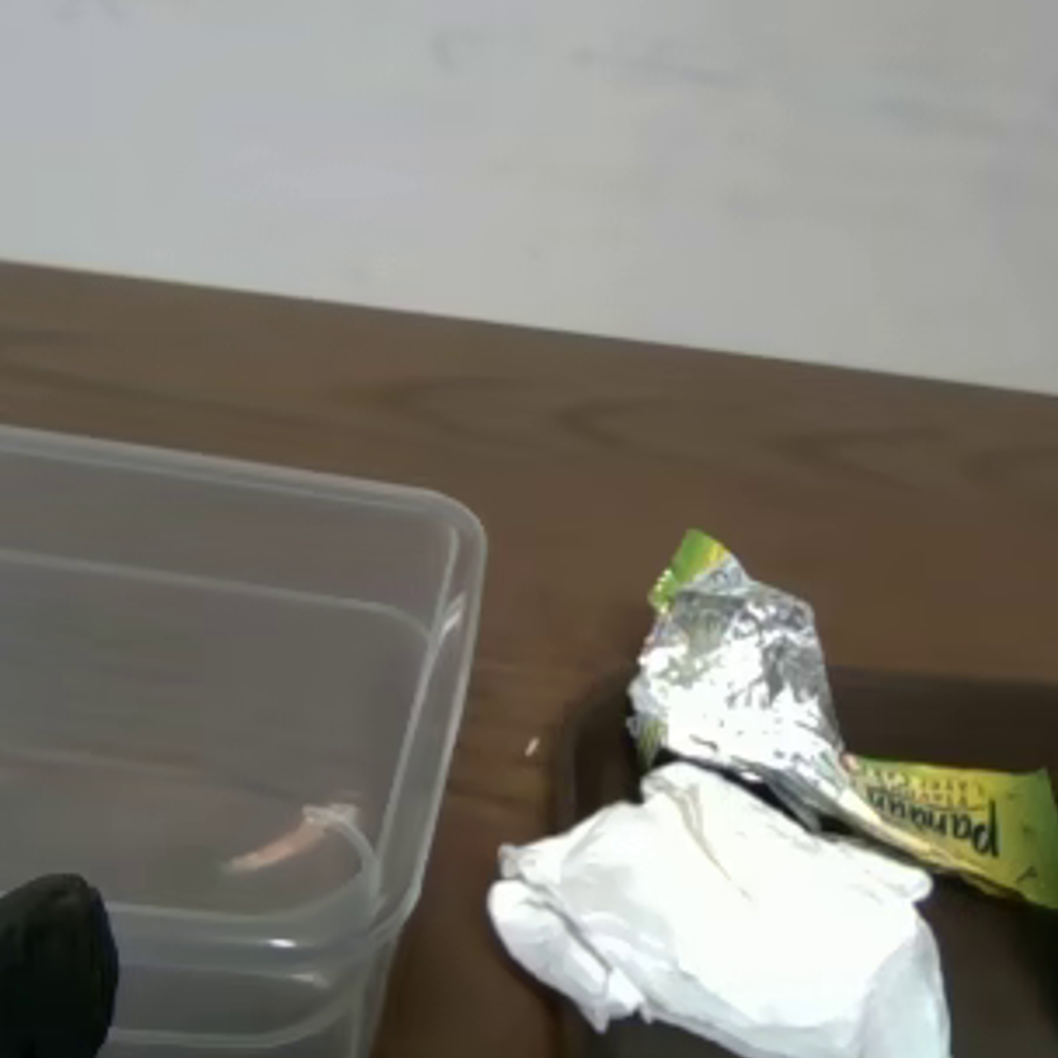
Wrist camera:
1. Which half of the photo, left or right, would you crop off to get rid of the part of the white napkin at <704, 920>?
right
2. If the camera turned toward the white napkin at <704, 920> and badly overshot, from which edge of the view would the white napkin at <704, 920> leave, right or left?
left
